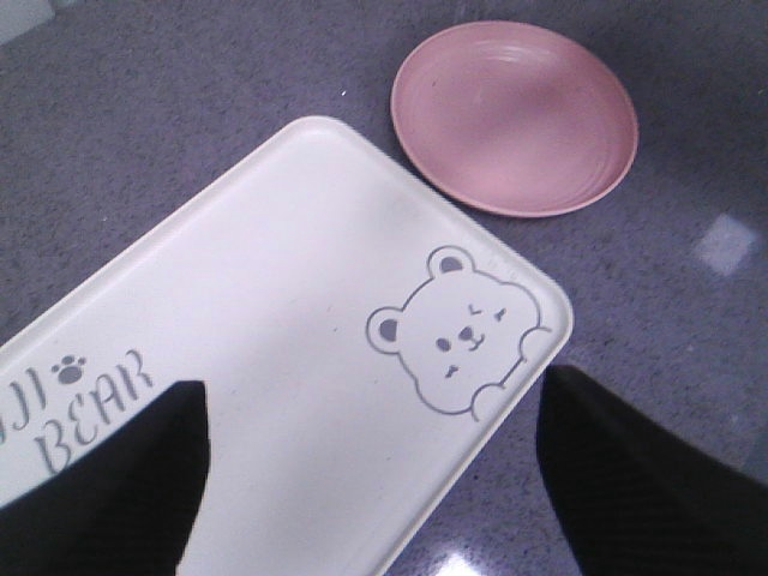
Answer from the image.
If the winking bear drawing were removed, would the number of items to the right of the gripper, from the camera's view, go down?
yes

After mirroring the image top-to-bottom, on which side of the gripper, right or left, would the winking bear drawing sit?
right

